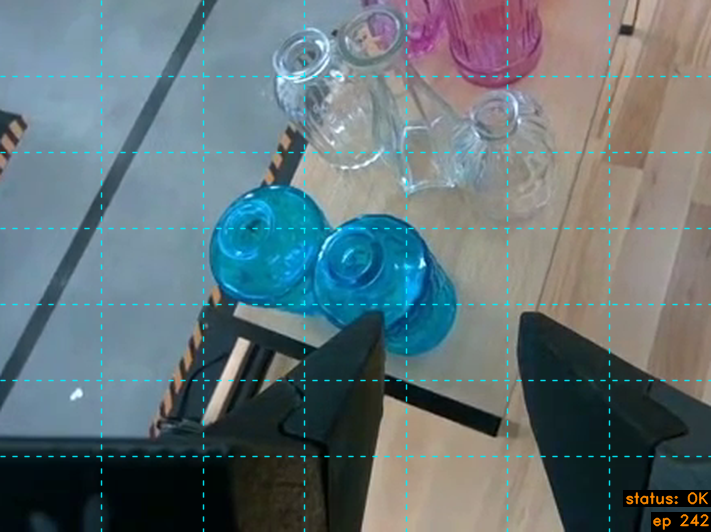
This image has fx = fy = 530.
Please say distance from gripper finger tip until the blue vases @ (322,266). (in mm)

153 millimetres

